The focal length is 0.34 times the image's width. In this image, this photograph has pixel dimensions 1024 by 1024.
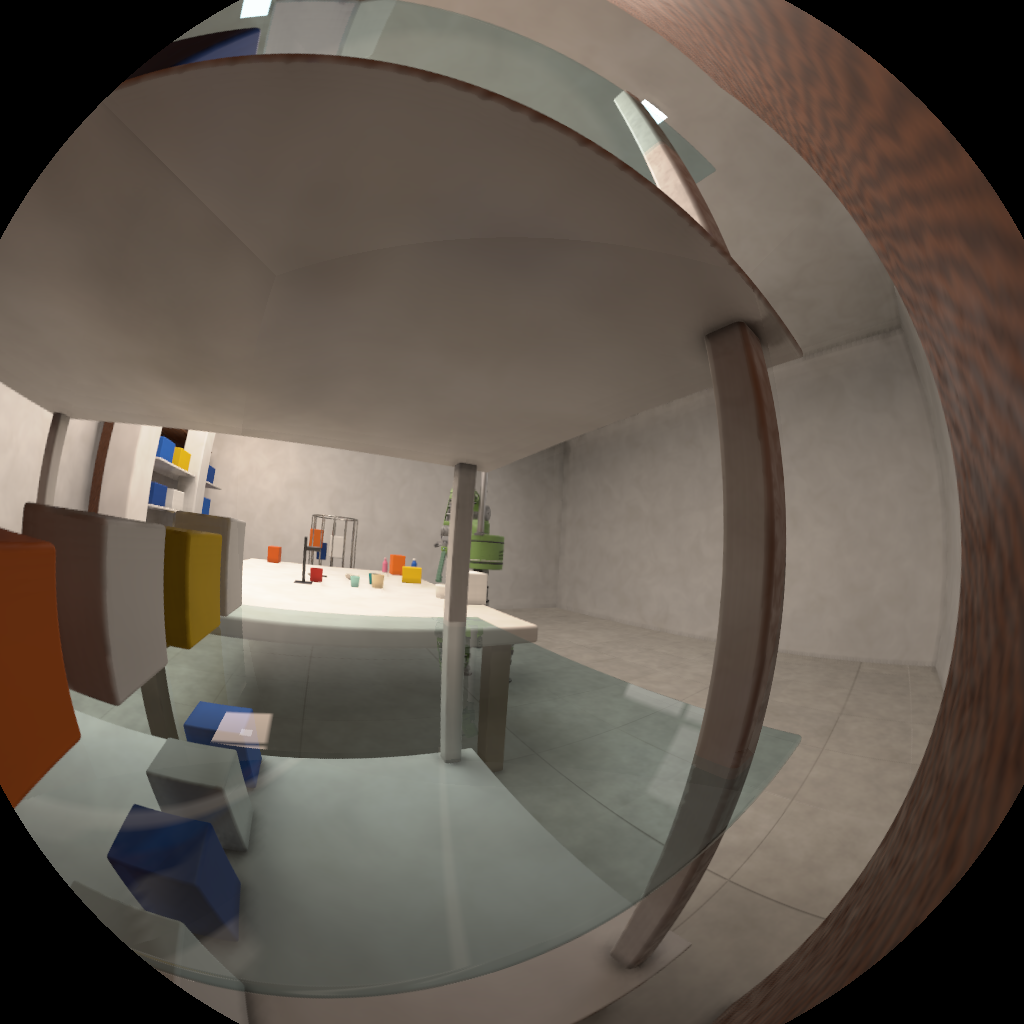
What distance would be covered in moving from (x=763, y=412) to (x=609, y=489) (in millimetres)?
6067

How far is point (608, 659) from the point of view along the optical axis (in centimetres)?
338.9

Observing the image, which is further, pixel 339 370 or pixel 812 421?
pixel 812 421

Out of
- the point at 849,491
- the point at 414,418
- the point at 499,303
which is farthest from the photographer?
the point at 849,491

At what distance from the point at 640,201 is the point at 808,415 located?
455.0cm

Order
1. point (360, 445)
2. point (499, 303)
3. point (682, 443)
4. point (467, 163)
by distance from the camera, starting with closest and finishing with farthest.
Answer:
point (467, 163) < point (499, 303) < point (360, 445) < point (682, 443)

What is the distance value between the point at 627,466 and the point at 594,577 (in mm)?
2094

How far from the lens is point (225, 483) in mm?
4306

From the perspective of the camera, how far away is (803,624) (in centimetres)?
285.9

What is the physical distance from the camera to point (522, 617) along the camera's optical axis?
18.919 ft

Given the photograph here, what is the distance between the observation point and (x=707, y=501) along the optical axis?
432.8cm

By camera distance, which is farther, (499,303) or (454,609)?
(454,609)

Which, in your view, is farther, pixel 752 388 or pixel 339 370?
pixel 339 370

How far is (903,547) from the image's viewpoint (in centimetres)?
189.9

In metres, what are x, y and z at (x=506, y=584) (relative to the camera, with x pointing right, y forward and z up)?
(-0.106, 6.622, -1.393)

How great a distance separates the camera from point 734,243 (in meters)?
1.848

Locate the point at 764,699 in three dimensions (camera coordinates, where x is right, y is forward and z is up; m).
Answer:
(0.262, 0.259, -0.195)

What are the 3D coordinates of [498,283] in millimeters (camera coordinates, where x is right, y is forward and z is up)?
(-14, 304, 233)

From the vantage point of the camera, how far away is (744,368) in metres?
0.295

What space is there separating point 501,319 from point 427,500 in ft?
19.112

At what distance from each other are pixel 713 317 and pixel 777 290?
3530 millimetres

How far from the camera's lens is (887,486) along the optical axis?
211.5 cm

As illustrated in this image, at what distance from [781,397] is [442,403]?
462.9cm
